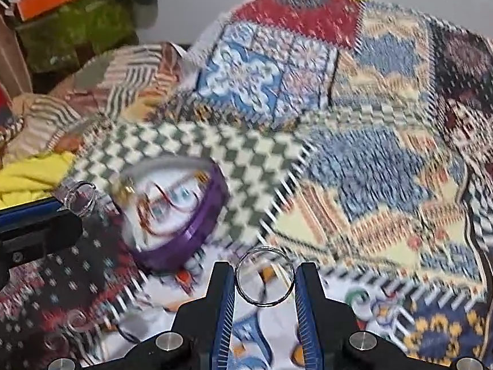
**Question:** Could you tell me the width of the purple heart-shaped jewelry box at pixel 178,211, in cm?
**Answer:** About 8.8 centimetres

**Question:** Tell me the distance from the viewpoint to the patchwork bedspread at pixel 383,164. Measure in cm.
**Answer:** About 30.6 centimetres

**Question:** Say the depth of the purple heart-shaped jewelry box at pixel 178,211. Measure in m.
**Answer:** About 0.280 metres

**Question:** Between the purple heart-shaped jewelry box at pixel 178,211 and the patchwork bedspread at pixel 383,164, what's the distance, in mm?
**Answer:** About 184 millimetres

